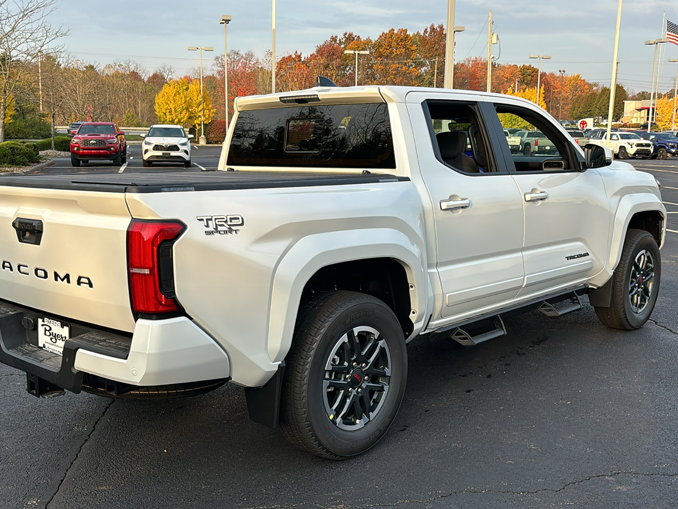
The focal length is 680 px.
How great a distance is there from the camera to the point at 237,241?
2.95m

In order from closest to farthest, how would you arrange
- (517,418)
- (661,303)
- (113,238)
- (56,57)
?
(113,238) → (517,418) → (661,303) → (56,57)

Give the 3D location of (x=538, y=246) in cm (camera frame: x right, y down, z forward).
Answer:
(140, -6, 483)

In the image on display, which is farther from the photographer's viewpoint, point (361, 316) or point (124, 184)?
point (361, 316)

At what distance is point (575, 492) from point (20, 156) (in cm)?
2563

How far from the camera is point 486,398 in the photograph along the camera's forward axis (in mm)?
4491

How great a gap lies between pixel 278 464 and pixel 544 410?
1774 mm

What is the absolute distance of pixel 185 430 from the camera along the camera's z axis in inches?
156

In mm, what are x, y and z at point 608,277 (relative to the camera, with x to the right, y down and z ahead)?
(2208, 187, 5631)

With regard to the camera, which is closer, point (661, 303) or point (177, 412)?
point (177, 412)

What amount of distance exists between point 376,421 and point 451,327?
34.4 inches

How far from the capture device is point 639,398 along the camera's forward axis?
4515 millimetres

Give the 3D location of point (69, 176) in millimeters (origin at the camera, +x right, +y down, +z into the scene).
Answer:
(-1441, -419, 3563)

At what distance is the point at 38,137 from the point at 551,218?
6373 cm

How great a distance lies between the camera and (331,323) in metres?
3.37

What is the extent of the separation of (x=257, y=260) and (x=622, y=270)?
12.5 ft

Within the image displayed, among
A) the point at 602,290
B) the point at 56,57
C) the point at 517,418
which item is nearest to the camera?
the point at 517,418

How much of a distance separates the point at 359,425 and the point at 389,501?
53cm

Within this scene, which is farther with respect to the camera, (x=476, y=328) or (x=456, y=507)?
(x=476, y=328)

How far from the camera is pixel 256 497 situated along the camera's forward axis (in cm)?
321

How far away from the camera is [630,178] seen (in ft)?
19.0

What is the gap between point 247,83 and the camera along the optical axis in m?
71.2

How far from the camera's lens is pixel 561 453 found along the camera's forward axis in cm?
371
